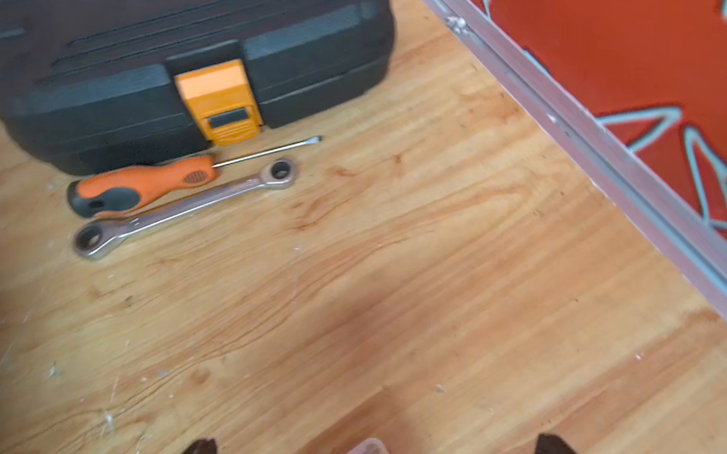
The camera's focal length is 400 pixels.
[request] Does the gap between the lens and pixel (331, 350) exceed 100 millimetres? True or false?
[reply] True.
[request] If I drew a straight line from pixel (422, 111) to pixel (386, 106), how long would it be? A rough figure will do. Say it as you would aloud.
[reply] Twenty-seven millimetres.
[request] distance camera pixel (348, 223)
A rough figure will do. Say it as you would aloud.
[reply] Two hundred fifty millimetres.
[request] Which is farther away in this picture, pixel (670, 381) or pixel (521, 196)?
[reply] Pixel (521, 196).
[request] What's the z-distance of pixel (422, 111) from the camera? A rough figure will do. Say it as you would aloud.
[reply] Two hundred eighty-nine millimetres.
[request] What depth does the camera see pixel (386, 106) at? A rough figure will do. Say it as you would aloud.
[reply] Two hundred ninety-two millimetres.
